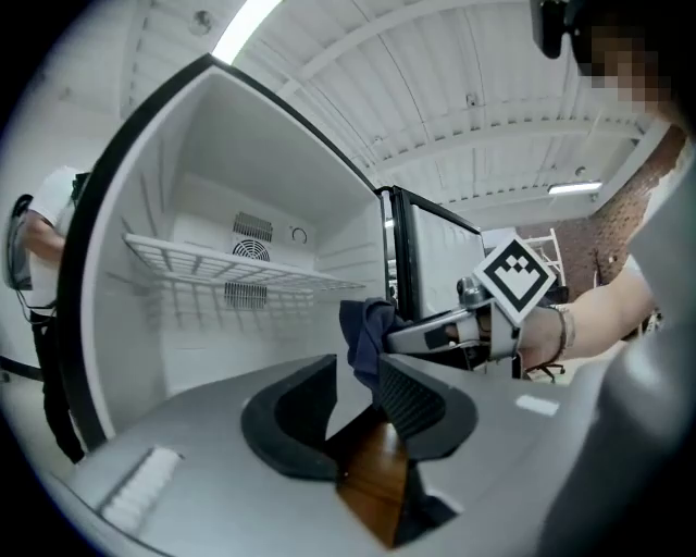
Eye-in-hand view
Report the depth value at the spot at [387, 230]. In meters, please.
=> 0.353
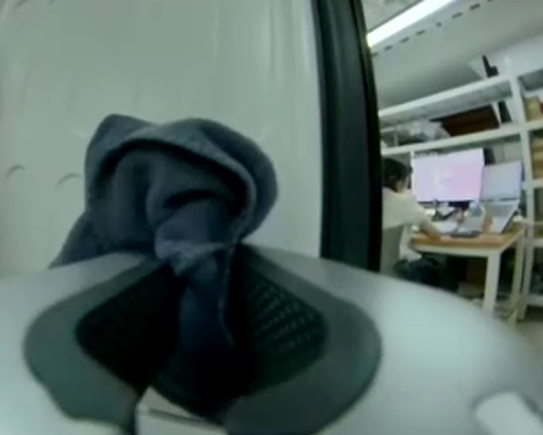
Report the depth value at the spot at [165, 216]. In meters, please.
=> 0.098
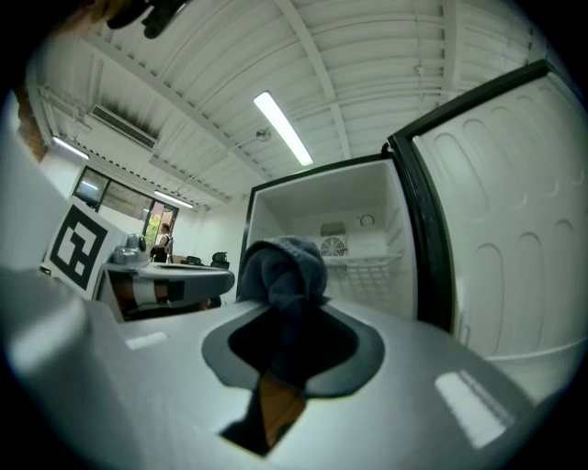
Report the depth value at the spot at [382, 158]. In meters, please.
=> 0.255
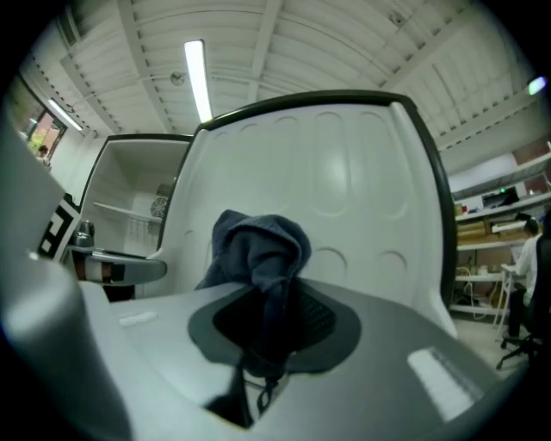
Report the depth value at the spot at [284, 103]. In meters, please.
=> 0.166
